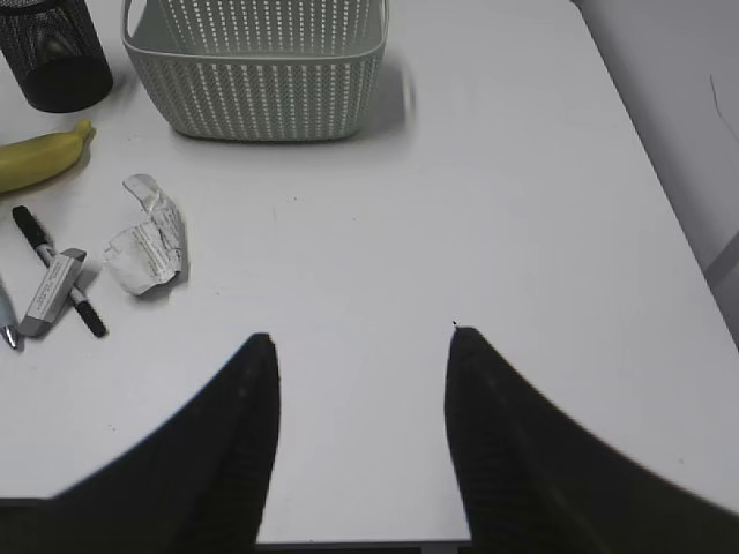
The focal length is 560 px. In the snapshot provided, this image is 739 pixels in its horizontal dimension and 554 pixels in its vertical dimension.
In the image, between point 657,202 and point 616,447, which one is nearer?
point 616,447

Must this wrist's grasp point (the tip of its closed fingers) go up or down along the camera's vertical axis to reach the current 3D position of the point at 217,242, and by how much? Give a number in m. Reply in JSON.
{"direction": "up", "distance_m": 0.035}

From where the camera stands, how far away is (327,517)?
0.305 m

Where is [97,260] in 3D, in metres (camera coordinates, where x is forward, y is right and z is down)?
(0.405, -0.195, 0.003)

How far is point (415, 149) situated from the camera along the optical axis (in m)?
0.486

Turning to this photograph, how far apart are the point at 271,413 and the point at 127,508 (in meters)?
0.046

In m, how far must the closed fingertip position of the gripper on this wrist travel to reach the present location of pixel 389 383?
0.238

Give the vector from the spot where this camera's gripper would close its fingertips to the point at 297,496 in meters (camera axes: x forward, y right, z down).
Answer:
(0.190, -0.040, 0.106)

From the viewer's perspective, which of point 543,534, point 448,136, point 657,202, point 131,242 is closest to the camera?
point 543,534

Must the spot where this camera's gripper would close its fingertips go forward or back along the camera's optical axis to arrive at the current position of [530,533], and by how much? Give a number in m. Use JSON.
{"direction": "back", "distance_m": 0.050}

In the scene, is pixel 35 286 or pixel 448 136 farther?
pixel 448 136

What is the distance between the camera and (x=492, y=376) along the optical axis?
0.096 meters

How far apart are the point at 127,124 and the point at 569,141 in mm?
386

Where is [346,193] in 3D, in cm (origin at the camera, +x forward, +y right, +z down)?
(45.2, -2.0, -5.0)

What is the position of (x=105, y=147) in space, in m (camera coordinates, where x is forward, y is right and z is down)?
(0.477, -0.223, -0.091)

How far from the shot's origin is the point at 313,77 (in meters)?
0.425

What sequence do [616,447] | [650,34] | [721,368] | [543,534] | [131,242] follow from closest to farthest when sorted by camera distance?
[543,534]
[616,447]
[721,368]
[131,242]
[650,34]

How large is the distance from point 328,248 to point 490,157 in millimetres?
167

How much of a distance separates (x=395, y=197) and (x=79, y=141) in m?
0.260

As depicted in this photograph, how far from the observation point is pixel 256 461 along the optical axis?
0.320ft

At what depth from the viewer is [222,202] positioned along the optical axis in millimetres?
443

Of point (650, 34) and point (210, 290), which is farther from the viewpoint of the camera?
point (650, 34)

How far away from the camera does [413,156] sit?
48.1cm

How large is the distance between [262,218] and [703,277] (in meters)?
0.327

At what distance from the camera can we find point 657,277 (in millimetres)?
410

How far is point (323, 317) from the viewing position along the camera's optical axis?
0.380m

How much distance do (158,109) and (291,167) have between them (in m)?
0.117
